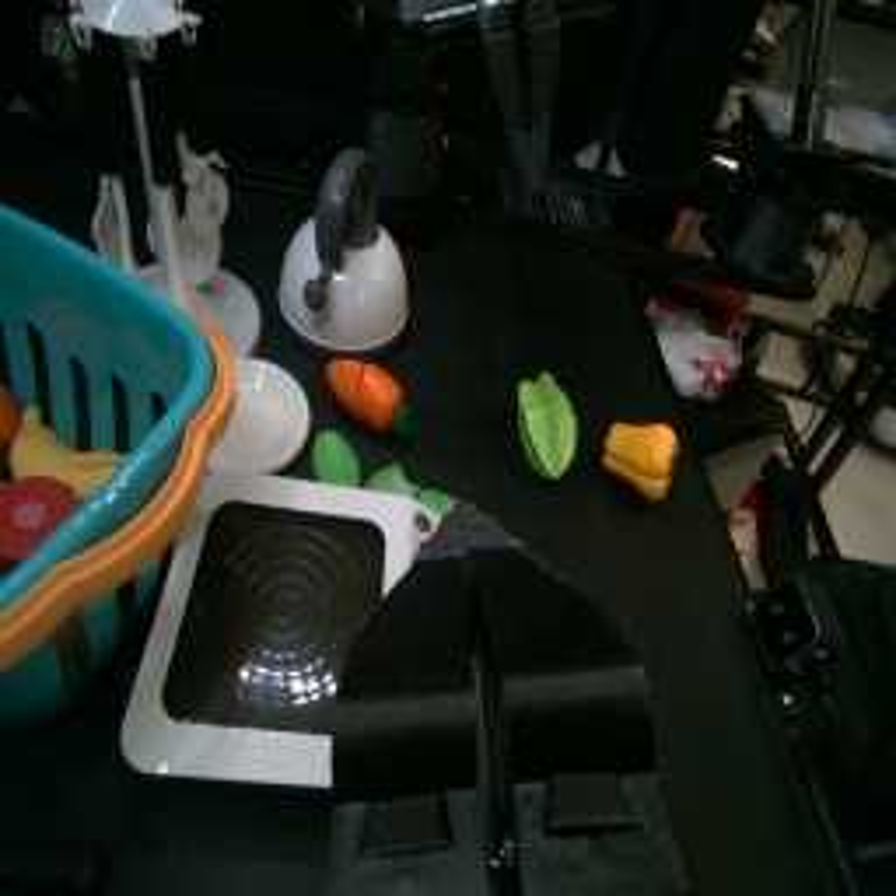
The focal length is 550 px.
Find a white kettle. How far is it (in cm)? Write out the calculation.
Pixel: (344, 288)
Endpoints: (288, 252), (397, 252)
Apparent span = 397 − 288 = 109 px
Actual span ≈ 9.4 cm
Depth = focal length × actual span / apparent span = 550 × 9.4 / 109 = 47.4 cm
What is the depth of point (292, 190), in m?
0.614
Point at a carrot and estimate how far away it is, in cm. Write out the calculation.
Pixel: (369, 393)
Endpoints: (326, 367), (407, 416)
Apparent span = √((407 − 326)² + (416 − 367)²) = 95 px
Actual span ≈ 7.7 cm
Depth = focal length × actual span / apparent span = 550 × 7.7 / 95 = 44.6 cm
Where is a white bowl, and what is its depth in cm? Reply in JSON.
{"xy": [271, 414], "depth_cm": 42.2}
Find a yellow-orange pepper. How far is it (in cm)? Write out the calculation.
Pixel: (642, 460)
Endpoints: (603, 462), (673, 462)
Apparent span = 673 − 603 = 70 px
Actual span ≈ 5.4 cm
Depth = focal length × actual span / apparent span = 550 × 5.4 / 70 = 42.4 cm
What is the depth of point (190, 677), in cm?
28.0
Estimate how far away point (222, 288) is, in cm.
49.1
